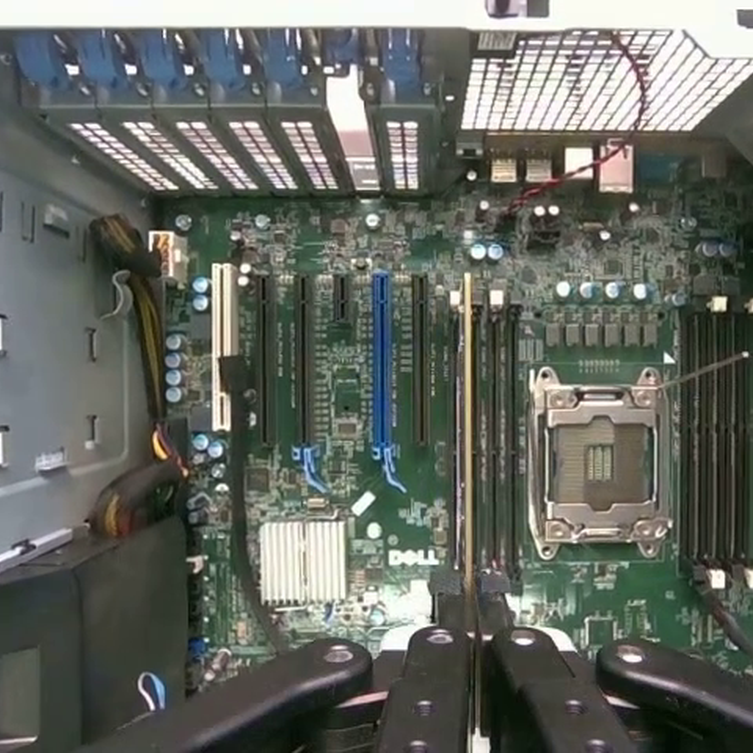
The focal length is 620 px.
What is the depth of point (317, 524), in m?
0.323
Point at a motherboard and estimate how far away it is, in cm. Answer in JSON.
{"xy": [513, 392], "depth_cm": 32.8}
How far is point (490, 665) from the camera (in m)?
0.109
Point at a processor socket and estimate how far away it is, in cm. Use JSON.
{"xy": [598, 440], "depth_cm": 33.0}
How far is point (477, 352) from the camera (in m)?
0.329
